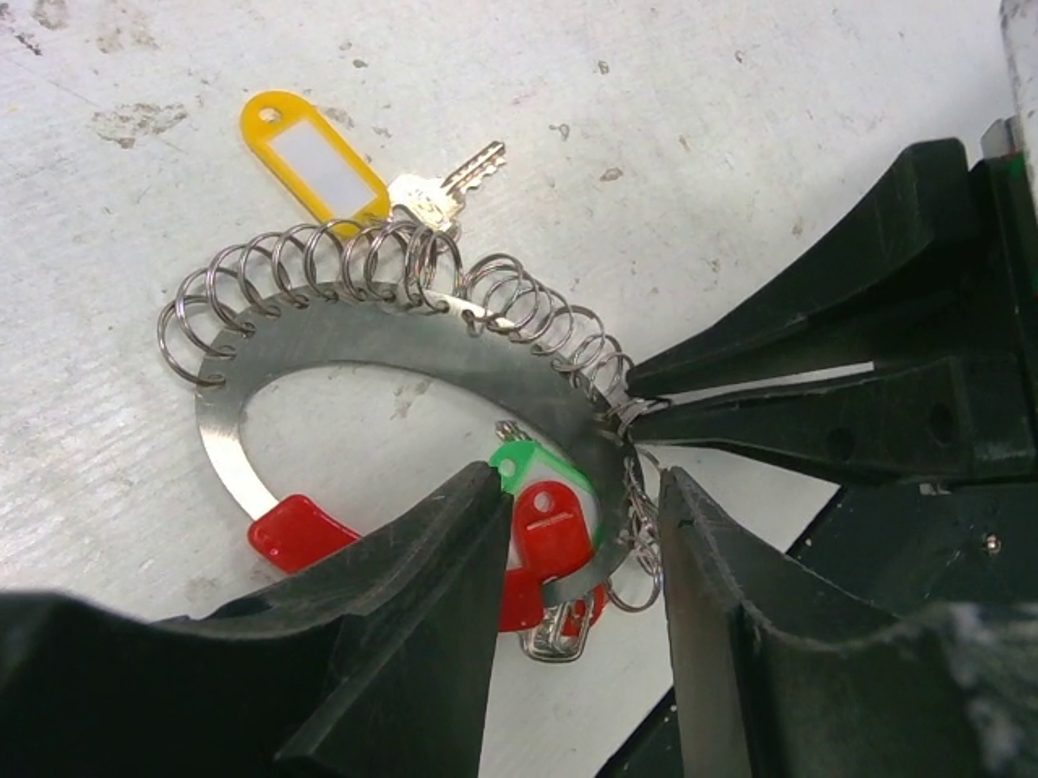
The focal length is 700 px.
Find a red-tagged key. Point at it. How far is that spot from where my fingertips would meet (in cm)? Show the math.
Where the fingertips would meet: pixel (578, 477), depth ≈ 14.9 cm
Red-tagged key: pixel (299, 535), depth ≈ 17.6 cm
Ahead = object depth - fingertip depth = 17.6 - 14.9 = 2.7 cm
Right of the fingertips ≈ -7.1 cm
Down from the fingertips ≈ 1.8 cm
Total distance = sqrt(ahead^2 + right^2 + down^2) = sqrt(2.7^2 + (-7.1)^2 + 1.8^2) = 7.8 cm
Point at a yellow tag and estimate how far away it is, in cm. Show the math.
Location: (294, 138)
Opposite edges: (255, 97), (367, 220)
Apparent span = sqrt((367 - 255)^2 + (220 - 97)^2) = 166 px
True span ≈ 4.5 cm
Distance = focal length * true span / apparent span = 700 * 4.5 / 166 = 19.0 cm
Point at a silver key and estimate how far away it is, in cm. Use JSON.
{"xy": [432, 195], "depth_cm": 22.0}
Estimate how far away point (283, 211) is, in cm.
19.6
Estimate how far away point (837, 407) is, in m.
0.164
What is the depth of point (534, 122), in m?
0.246
